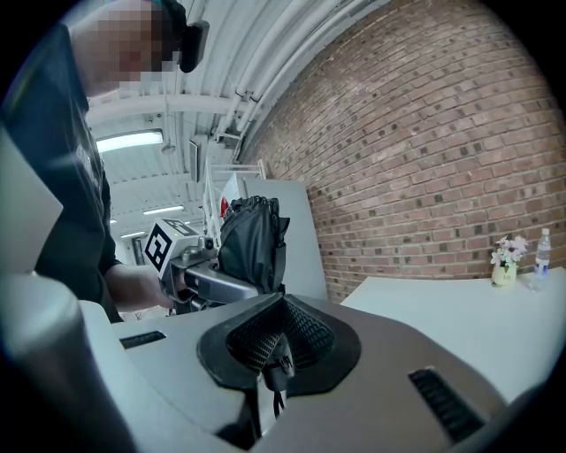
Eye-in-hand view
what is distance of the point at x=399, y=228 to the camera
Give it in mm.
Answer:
587 mm.
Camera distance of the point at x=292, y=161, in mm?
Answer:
1172 mm.
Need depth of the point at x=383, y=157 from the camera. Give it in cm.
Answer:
58.7 cm.
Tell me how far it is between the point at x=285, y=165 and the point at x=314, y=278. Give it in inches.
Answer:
42.0 in.
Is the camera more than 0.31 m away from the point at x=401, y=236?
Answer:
Yes.
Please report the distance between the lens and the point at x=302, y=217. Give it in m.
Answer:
0.952 m.
